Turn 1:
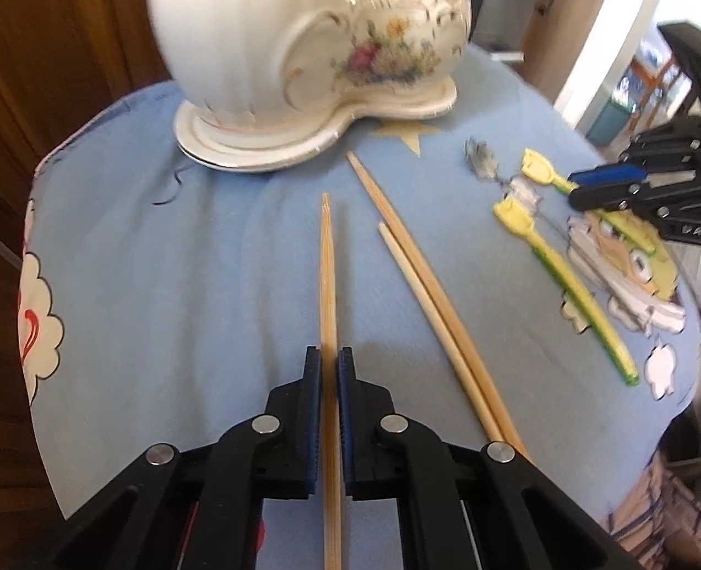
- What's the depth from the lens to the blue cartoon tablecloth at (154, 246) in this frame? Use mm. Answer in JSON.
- {"value_mm": 141}
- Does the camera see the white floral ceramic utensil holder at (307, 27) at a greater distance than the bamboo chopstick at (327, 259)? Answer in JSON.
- {"value": false}
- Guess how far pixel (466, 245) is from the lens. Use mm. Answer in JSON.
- {"value_mm": 169}
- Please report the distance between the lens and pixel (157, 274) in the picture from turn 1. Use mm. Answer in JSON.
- {"value_mm": 136}
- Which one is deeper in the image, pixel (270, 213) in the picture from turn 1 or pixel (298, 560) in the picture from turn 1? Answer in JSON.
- {"value": "pixel (270, 213) in the picture from turn 1"}
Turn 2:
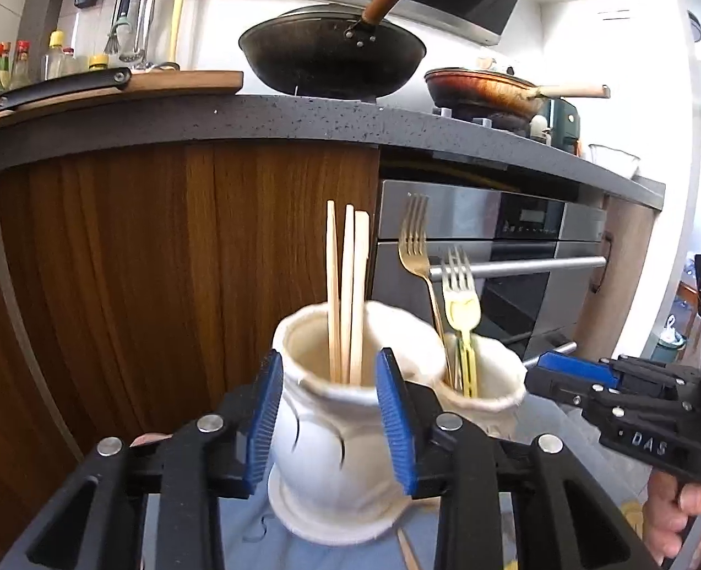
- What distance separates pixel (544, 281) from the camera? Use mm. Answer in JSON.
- {"value_mm": 586}
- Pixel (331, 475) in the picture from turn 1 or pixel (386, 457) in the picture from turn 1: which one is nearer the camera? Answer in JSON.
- {"value": "pixel (386, 457) in the picture from turn 1"}
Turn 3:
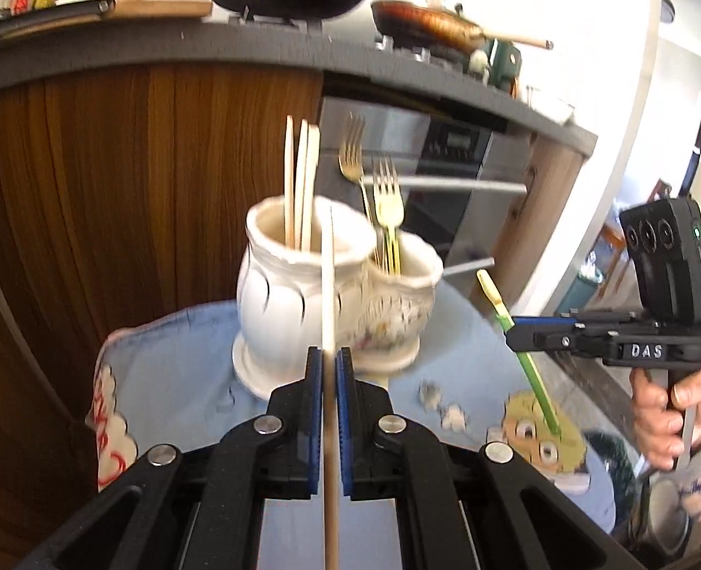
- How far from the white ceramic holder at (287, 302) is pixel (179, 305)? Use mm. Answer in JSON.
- {"value_mm": 347}
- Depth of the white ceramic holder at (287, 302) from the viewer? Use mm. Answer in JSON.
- {"value_mm": 203}
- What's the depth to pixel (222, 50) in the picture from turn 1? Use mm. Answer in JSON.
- {"value_mm": 96}
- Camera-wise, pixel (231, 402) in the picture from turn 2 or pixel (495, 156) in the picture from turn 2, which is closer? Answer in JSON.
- {"value": "pixel (231, 402) in the picture from turn 2"}
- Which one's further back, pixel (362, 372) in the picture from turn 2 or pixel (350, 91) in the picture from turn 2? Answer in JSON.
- {"value": "pixel (350, 91) in the picture from turn 2"}
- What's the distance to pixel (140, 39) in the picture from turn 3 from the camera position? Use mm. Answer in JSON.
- {"value_mm": 214}
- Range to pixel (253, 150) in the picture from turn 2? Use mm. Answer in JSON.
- {"value_mm": 320}
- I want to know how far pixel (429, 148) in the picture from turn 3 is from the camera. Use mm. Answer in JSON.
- {"value_mm": 544}
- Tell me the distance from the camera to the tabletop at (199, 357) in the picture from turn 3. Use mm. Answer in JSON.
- {"value_mm": 279}
